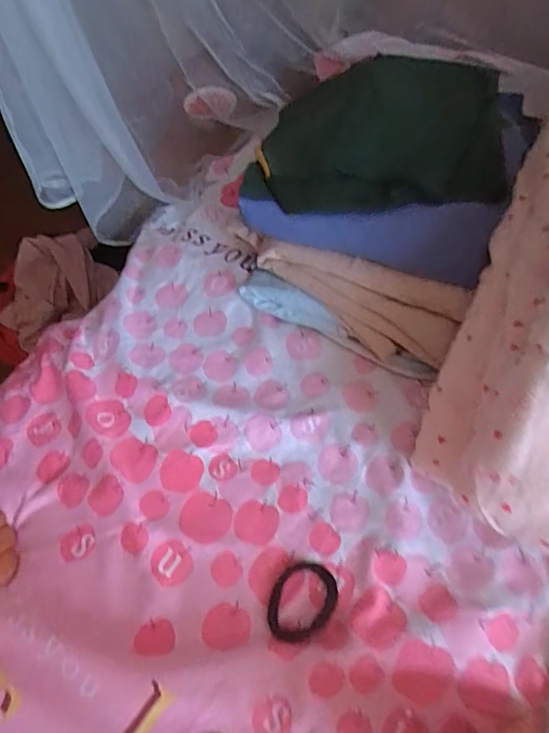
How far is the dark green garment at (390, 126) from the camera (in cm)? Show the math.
Edge pixels: (244, 176), (504, 155)
Physical span ≈ 28.6 cm
Span in pixels = √((504 − 244)² + (176 − 155)²) = 261 px
Focal length ≈ 500 px
Distance = focal length × physical span ÷ span in pixels = 500 × 28.6 ÷ 261 = 54.8 cm
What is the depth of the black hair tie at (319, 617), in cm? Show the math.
Edge pixels: (302, 560), (302, 642)
Physical span ≈ 6.9 cm
Span in pixels = 642 − 560 = 82 px
Distance = focal length × physical span ÷ span in pixels = 500 × 6.9 ÷ 82 = 42.1 cm
